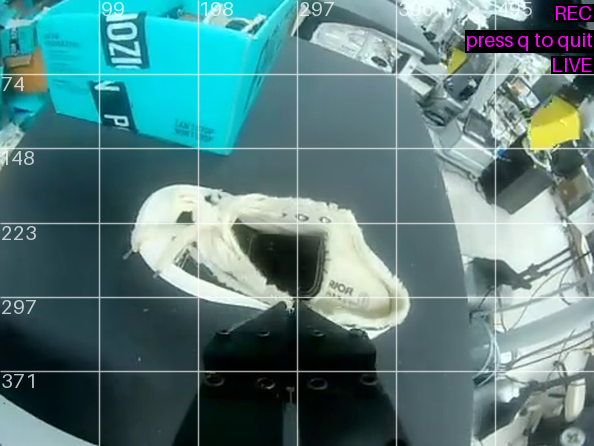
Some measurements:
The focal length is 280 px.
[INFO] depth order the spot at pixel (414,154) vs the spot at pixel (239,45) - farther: The spot at pixel (414,154)
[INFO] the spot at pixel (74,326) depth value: 0.180 m
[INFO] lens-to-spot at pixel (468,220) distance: 1.630 m
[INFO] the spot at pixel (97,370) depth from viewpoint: 0.172 m
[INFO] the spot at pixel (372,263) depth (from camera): 0.251 m
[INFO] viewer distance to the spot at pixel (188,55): 0.206 m
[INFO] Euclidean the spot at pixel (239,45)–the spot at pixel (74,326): 0.294 m
